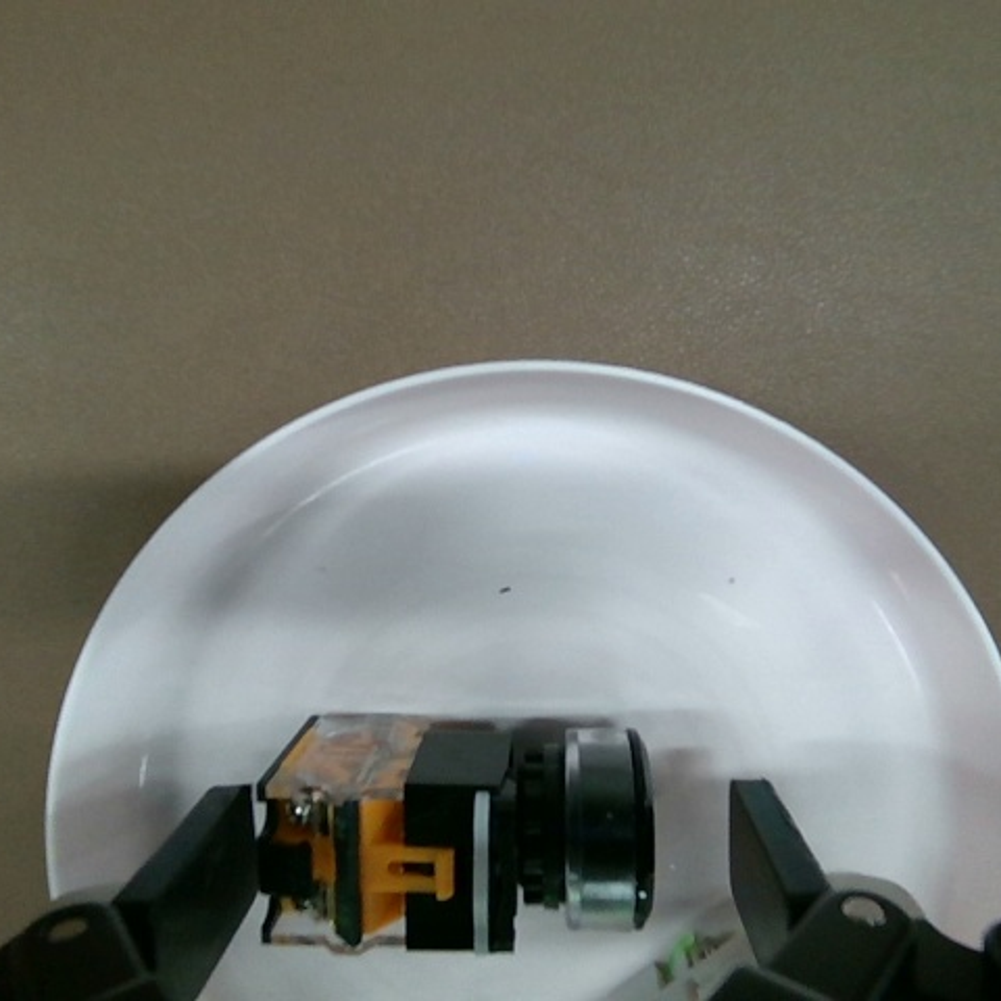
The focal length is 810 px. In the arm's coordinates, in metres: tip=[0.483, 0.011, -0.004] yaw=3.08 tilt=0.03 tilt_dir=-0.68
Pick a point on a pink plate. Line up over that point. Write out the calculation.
Pink plate: at (541, 520)
Where the gripper would land: (491, 797)
Error right in the picture ≈ 0.012 m
Error up in the picture ≈ 0.057 m
Picture right, in the arm's axes = (cos(yaw), sin(yaw)) = (cos(3.08), sin(3.08)) = (-0.998, 0.062)
Picture up, in the arm's axes = (-sin(yaw), cos(yaw)) = (-0.062, -0.998)
Move = error right × picture right + error up × picture up = 0.012 × (-0.998, 0.062) + 0.057 × (-0.062, -0.998) = (-0.016, -0.056) m
New position = tip + move = (0.483, 0.011) + (-0.016, -0.056) = (0.467, -0.045) m
Length of the move = √((-0.016)² + (-0.056)²) = 0.058 m
Already lined up (within 0.02 m)? 0.058 ≥ 0.02, so no
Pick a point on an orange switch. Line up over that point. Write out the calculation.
Orange switch: at (455, 835)
Where the gripper would land: (491, 797)
Error right in the picture ≈ -0.002 m
Error up in the picture ≈ 0.008 m, ignoring height (the point only appears below the landing spot because of the viewpoint)
Picture right, in the arm's axes = (cos(yaw), sin(yaw)) = (cos(3.08), sin(3.08)) = (-0.998, 0.062)
Picture up, in the arm's axes = (-sin(yaw), cos(yaw)) = (-0.062, -0.998)
Move = error right × picture right + error up × picture up = -0.002 × (-0.998, 0.062) + 0.008 × (-0.062, -0.998) = (0.002, -0.008) m
New position = tip + move = (0.483, 0.011) + (0.002, -0.008) = (0.485, 0.003) m
Length of the move = √(0.002² + (-0.008)²) = 0.008 m
Already lined up (within 0.02 m)? 0.008 < 0.02, so yes
